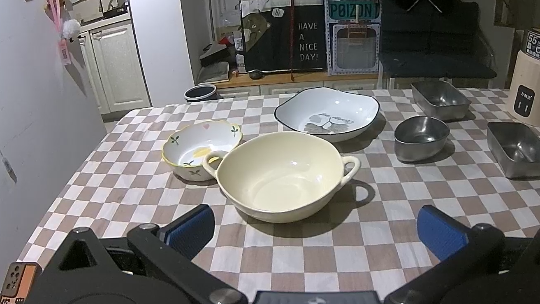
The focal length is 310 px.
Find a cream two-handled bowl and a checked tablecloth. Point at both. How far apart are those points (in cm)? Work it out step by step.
Cream two-handled bowl: at (281, 176), depth ≈ 49.9 cm
Checked tablecloth: at (357, 247), depth ≈ 36.9 cm
Offset in the image plane ≈ 13.2 cm
Depth offset = 49.9 − 36.9 = 13.0 cm
Straight-line distance = √(offset in the image plane² + depth offset²) = √(13.2² + 13.0²) = 18.5 cm
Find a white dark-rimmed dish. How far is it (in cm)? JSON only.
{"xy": [327, 113], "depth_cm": 68.4}
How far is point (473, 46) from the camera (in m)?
2.10
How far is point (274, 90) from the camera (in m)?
2.31
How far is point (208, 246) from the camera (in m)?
0.37
